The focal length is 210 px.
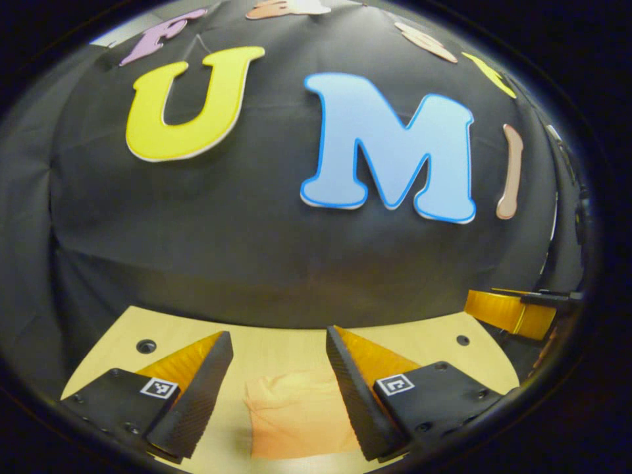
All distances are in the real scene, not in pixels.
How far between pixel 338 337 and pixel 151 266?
19.42 inches

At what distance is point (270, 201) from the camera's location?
359 millimetres

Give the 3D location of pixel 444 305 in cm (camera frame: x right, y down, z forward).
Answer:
(36.4, 20.5, 47.3)

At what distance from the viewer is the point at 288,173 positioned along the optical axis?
33.8 cm

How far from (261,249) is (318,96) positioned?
1.115ft

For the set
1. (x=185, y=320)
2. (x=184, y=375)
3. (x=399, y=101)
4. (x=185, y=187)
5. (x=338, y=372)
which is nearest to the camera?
(x=184, y=375)

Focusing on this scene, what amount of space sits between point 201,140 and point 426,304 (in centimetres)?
65.1

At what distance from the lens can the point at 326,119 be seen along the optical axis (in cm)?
29.4

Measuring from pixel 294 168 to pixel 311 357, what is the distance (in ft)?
1.443

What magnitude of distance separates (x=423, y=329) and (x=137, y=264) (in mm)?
755

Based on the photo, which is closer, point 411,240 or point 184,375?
point 184,375

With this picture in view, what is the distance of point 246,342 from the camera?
1.359 ft

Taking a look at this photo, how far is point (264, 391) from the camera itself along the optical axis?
289mm

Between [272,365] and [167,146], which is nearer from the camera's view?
[167,146]

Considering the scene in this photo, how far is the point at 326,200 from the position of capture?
1.162 ft

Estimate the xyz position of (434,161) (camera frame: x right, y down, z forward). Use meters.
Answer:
(0.220, -0.152, 0.317)

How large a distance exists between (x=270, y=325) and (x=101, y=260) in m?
0.552

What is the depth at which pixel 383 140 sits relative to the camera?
1.017 feet

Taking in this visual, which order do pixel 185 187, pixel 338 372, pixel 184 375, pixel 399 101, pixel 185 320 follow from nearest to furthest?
1. pixel 184 375
2. pixel 338 372
3. pixel 399 101
4. pixel 185 187
5. pixel 185 320

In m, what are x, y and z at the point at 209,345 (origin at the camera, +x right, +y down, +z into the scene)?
(-0.060, 0.074, 0.097)

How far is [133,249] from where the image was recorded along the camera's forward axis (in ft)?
1.210

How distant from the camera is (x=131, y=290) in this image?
0.415 m
